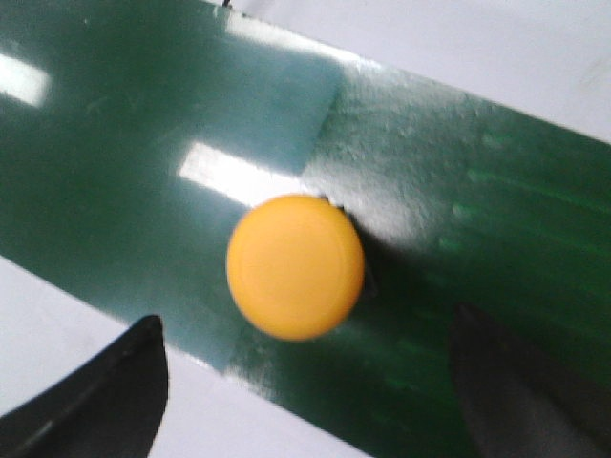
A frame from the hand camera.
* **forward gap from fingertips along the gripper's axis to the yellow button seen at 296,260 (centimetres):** 1.7
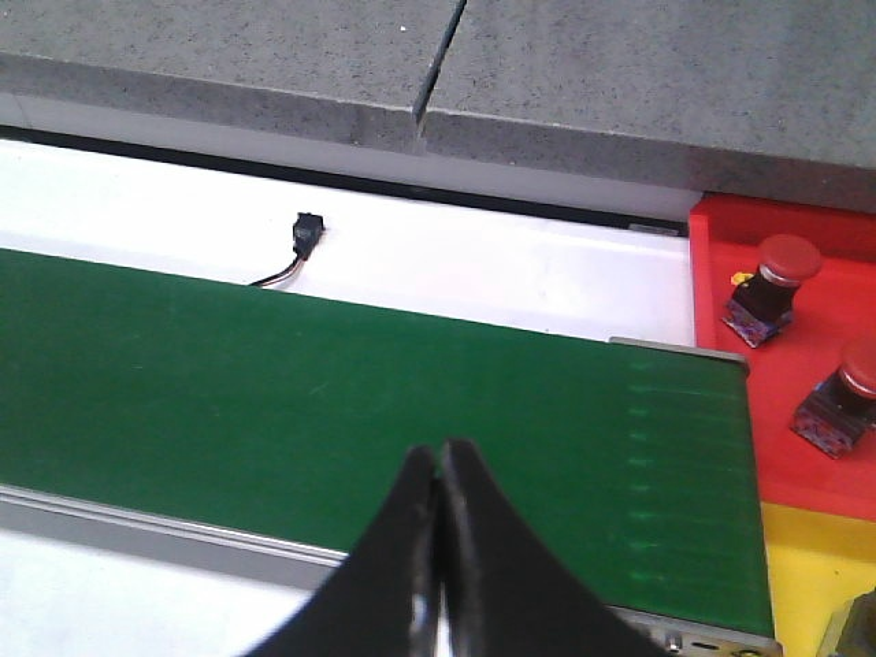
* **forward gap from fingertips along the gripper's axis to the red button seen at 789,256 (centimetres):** 31.8
